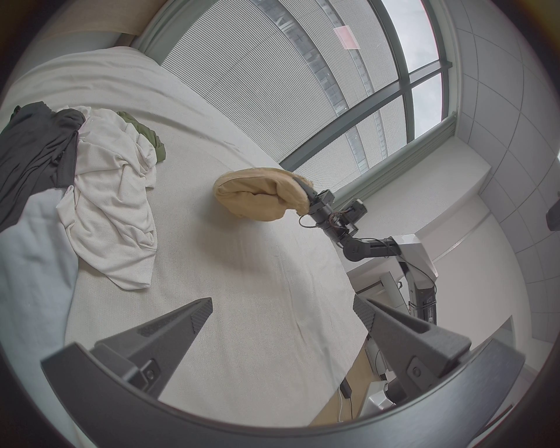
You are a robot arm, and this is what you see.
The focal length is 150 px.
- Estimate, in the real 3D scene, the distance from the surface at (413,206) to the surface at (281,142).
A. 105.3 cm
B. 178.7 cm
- B. 178.7 cm
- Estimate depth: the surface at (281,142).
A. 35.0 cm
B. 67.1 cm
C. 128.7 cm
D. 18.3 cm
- C. 128.7 cm
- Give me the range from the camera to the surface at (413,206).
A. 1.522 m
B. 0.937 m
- A. 1.522 m
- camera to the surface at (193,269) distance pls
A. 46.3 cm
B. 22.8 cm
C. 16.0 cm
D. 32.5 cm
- B. 22.8 cm
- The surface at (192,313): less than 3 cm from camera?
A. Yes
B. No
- B. No
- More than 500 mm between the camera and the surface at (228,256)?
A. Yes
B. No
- B. No
